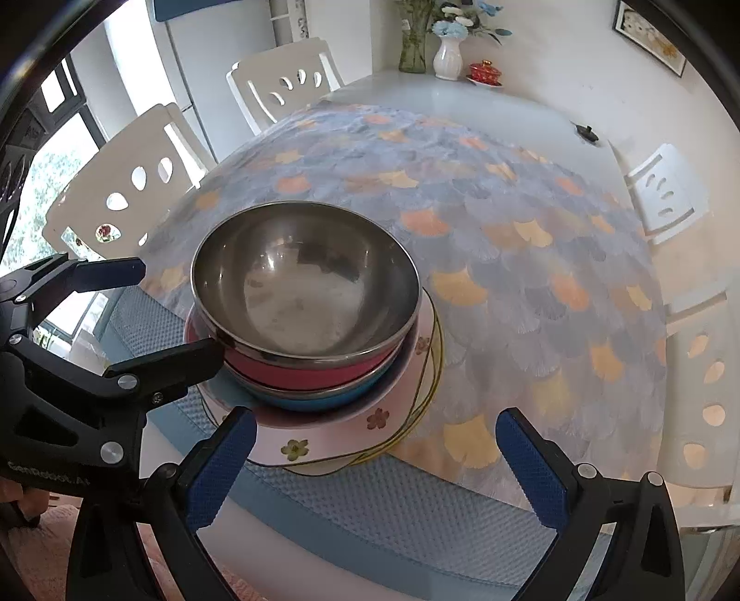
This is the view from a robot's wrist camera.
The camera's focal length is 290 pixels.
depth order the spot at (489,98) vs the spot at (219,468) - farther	the spot at (489,98)
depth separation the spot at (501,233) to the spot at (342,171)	56 mm
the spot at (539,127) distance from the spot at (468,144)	298 mm
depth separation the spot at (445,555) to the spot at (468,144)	234 mm
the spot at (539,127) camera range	483 mm
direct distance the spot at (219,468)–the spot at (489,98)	906 mm
